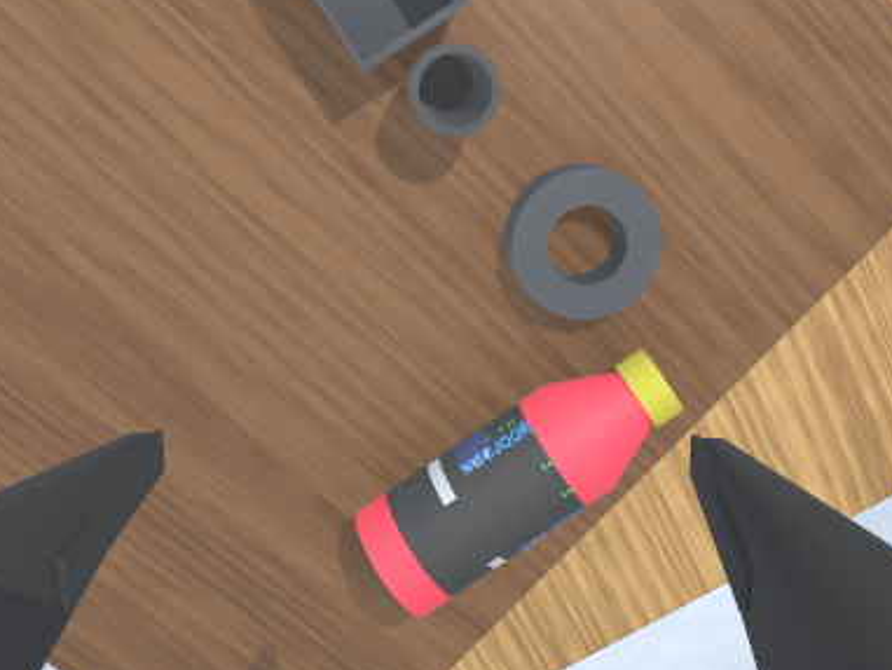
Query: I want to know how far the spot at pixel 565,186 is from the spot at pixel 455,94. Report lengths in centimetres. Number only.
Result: 5.5
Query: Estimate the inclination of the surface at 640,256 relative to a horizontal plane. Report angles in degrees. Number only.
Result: 1
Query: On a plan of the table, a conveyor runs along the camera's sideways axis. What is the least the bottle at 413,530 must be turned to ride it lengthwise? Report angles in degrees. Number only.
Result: 34
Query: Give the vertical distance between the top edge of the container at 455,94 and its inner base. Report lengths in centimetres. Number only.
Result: 4.4
